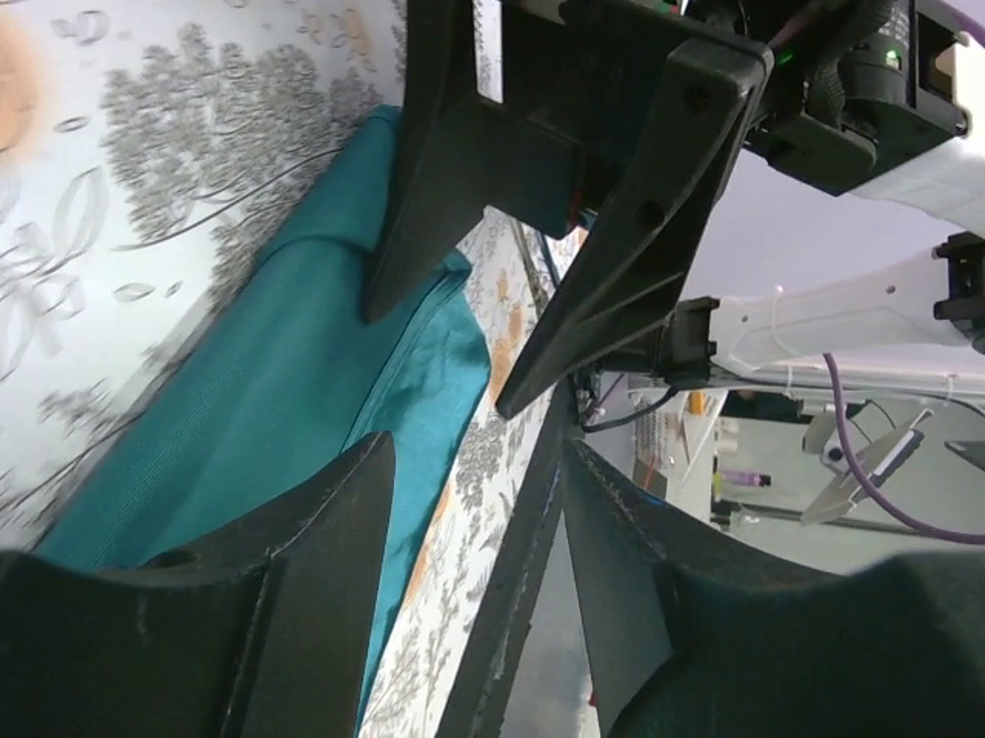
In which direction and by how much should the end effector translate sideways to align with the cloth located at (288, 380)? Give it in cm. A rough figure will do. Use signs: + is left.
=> 6
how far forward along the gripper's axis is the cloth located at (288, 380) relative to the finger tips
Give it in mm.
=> 35
